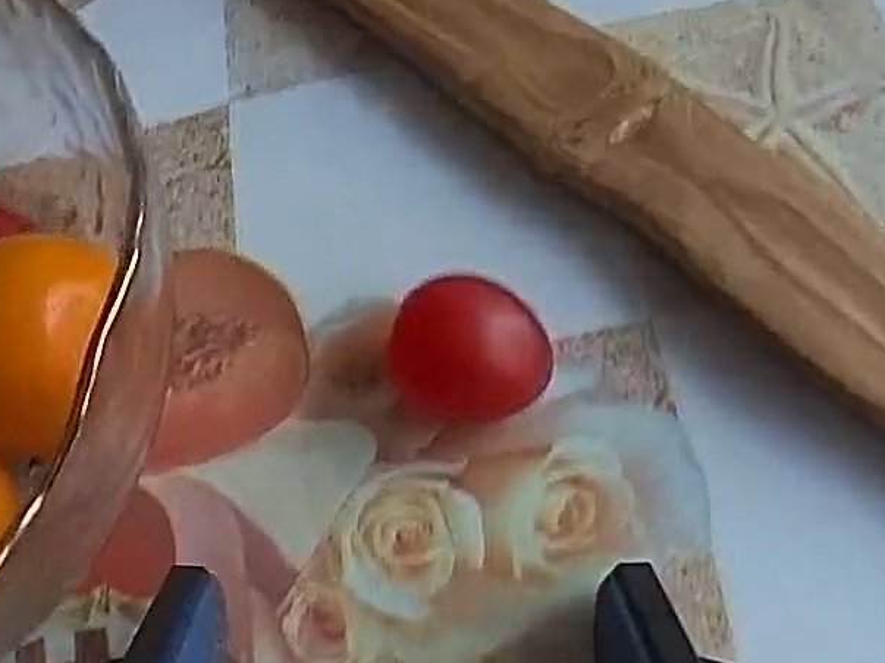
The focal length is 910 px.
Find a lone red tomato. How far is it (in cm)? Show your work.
Position in the image: (470, 348)
Edge pixels: (385, 351), (554, 351)
Size in pixels = 554 - 385 = 169 px
Physical size ~ 2.4 cm
Depth = focal length * physical size / size in pixels = 910 * 2.4 / 169 = 12.9 cm
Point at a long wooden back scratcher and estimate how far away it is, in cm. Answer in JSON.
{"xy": [665, 184], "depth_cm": 13.8}
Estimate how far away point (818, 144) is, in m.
0.15
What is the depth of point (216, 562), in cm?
13.8
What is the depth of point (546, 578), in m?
0.13
